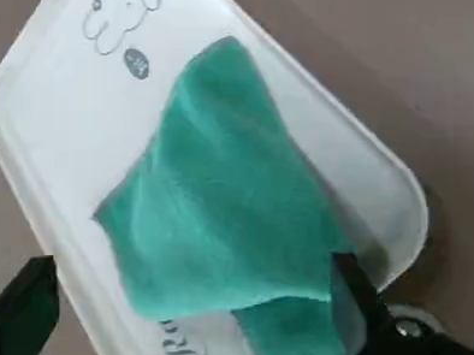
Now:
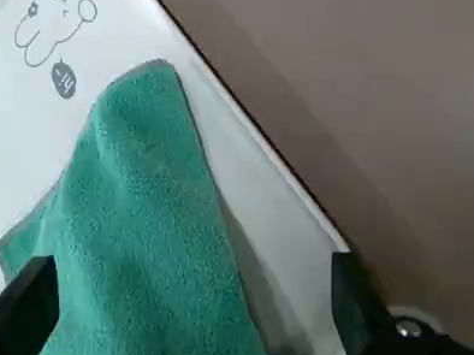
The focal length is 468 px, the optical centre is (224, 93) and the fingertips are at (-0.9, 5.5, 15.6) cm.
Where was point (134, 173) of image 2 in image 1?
[228, 131]
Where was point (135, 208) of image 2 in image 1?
[234, 158]
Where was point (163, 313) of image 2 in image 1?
[270, 234]
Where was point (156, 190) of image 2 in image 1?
[249, 142]
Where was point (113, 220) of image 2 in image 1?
[216, 170]
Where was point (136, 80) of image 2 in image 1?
[213, 55]
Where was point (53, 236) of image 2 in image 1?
[157, 191]
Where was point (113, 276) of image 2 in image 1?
[223, 212]
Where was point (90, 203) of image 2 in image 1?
[192, 159]
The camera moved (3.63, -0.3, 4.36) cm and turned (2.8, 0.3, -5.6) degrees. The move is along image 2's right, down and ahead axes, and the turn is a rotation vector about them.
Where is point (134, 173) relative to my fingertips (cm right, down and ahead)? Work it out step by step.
Same point in image 1: (228, 131)
Lens distortion: small
With the camera's turn undone = (228, 131) rotated by (-2.8, -0.3, 5.6) degrees = (221, 154)
Parallax in x = 221 - 134 = 87 px
Pixels from centre = 221 - 224 = -3 px
Depth = (focal length * move right - pixels from centre * move ahead) / parallax = (468 * 3.63 - (-3) * 4.36) / 87 = (1698.84 - (-13.08)) / 87 = 1711.92 / 87 = 19.7 cm
Right of the camera = (x - centre x) * depth / focal length = (134 - 224) * 19.7 / 468 = -3.8 cm
Down from the camera = (y - centre y) * depth / focal length = (173 - 93) * 19.7 / 468 = 3.4 cm
Offset = (right, down, depth) - fingertips = (-3.8, 3.4, 19.7) - (-0.9, 5.5, 15.6) = (-2.9, -2.1, 4.1) cm
Between the fingers? no
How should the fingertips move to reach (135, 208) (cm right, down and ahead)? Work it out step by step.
Same point in image 1: (234, 158)
Lens distortion: small
With the camera's turn undone = (234, 158) rotated by (-2.8, -0.3, 5.6) degrees = (224, 182)
Parallax in x = 224 - 135 = 89 px
Pixels from centre = 224 - 224 = 0 px
Depth = (focal length * move right - pixels from centre * move ahead) / parallax = (468 * 3.63 - 0 * 4.36) / 89 = (1698.84 - 0) / 89 = 1698.84 / 89 = 19.1 cm
Right of the camera = (x - centre x) * depth / focal length = (135 - 224) * 19.1 / 468 = -3.6 cm
Down from the camera = (y - centre y) * depth / focal length = (208 - 93) * 19.1 / 468 = 4.7 cm
Offset = (right, down, depth) - fingertips = (-3.6, 4.7, 19.1) - (-0.9, 5.5, 15.6) = (-2.7, -0.8, 3.5) cm
Between the fingers? no
